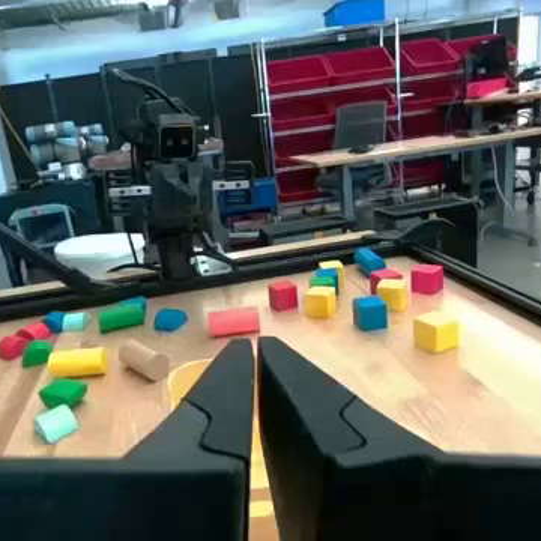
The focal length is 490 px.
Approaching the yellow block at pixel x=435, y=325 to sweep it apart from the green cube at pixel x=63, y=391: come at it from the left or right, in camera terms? left
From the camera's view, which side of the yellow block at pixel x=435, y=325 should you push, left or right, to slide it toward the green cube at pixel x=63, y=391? right
